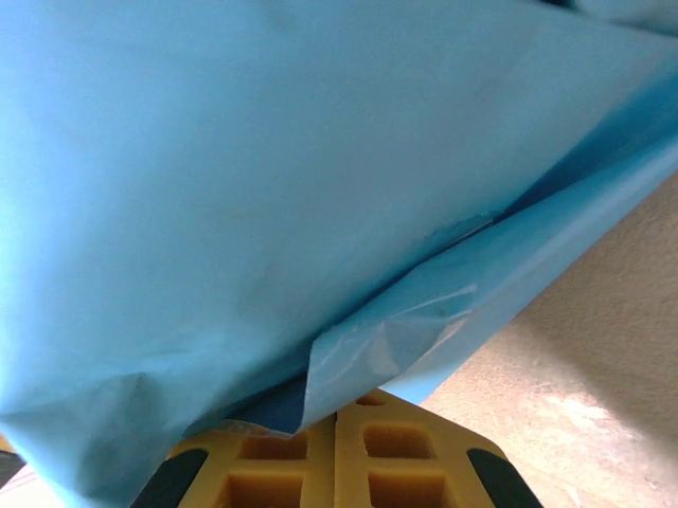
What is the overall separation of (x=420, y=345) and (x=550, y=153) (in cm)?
3.6

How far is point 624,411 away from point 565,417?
1.3 centimetres

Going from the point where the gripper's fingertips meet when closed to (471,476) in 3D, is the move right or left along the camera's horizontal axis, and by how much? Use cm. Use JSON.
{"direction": "right", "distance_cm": 1.8}

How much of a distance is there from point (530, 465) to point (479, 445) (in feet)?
0.16

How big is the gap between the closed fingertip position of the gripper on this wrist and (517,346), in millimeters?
43

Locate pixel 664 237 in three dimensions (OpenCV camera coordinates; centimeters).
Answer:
(5.6, -0.2, 7.0)

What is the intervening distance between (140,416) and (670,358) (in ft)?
0.30

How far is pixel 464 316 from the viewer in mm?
62

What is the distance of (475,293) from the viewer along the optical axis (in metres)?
0.06

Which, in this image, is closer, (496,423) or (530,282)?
(530,282)

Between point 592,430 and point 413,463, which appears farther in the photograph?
point 592,430

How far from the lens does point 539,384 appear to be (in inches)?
3.73

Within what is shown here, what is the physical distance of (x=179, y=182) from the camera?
5.1 centimetres

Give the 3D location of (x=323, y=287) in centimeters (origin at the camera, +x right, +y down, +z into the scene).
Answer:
(-0.2, 0.5, 6.4)

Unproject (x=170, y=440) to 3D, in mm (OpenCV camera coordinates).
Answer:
(-28, 31, 69)

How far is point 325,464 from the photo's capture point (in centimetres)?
6.0

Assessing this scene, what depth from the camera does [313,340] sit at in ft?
0.23

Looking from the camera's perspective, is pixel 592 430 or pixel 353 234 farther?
pixel 592 430

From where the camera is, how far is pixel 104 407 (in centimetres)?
6.1

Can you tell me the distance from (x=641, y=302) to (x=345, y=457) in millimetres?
60

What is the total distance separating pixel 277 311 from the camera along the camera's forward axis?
6.3cm

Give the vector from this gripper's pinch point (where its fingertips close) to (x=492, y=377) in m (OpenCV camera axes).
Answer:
(0.039, -0.002, 0.011)

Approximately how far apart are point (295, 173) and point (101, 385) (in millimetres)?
42

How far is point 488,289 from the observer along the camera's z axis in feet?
0.20
